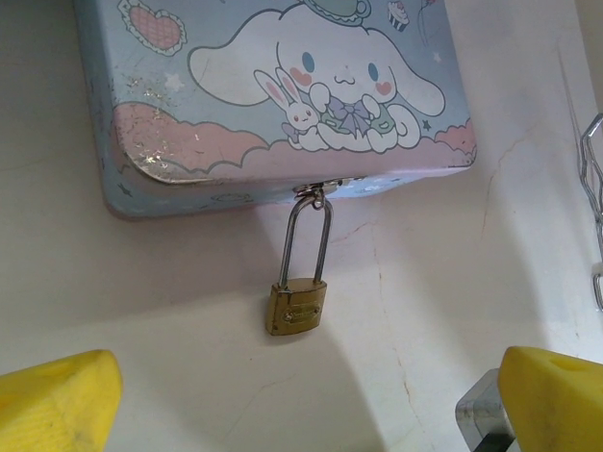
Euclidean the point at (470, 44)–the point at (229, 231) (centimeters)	31.2
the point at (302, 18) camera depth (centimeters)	14.7
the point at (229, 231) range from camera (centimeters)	19.6
